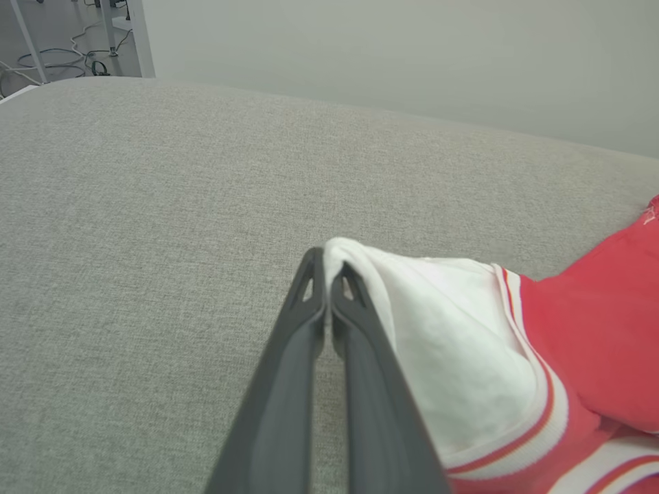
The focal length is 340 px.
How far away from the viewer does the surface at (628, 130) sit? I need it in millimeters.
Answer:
around 631 mm
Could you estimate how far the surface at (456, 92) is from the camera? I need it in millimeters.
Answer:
around 613 mm
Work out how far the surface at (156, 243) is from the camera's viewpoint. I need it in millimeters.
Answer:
around 210 mm
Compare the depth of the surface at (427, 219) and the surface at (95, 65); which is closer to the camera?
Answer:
the surface at (427, 219)
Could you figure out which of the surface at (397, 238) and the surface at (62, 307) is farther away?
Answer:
the surface at (397, 238)
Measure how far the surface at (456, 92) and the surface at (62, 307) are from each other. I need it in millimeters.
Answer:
around 662 mm
